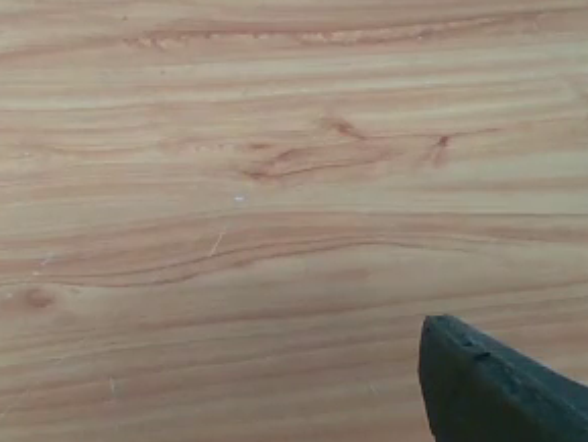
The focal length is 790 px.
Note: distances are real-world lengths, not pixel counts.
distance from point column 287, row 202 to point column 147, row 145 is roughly 6.1 cm
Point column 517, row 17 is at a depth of 38.8 cm.
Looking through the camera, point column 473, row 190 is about 31.3 cm away.
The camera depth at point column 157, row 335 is 25.6 cm.
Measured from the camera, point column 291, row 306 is 26.9 cm away.
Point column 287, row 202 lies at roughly 29.9 cm from the camera.
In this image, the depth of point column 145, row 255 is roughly 27.5 cm.
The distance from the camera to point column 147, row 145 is 31.0 cm.
